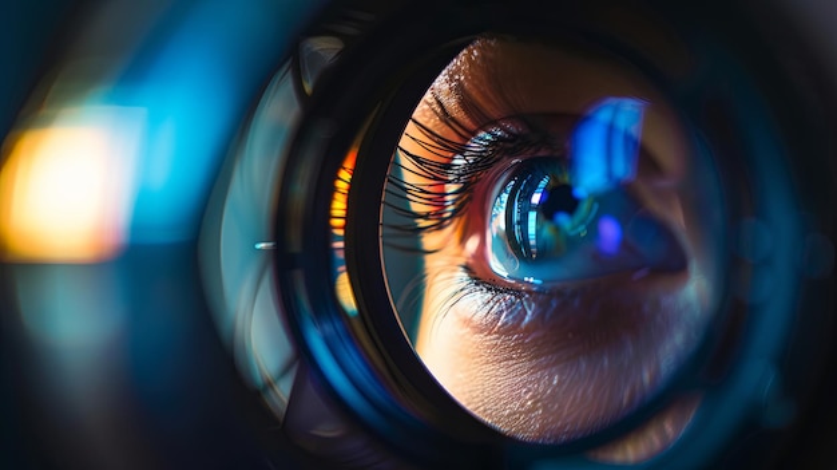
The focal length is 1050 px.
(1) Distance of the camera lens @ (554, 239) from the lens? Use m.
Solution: 0.147 m.
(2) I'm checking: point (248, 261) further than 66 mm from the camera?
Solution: Yes.
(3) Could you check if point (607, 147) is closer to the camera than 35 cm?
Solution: Yes.
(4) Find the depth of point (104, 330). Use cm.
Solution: 12.7 cm.
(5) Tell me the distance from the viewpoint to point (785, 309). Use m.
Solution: 0.125 m.
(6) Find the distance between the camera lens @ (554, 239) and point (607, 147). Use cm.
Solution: 1.5 cm.
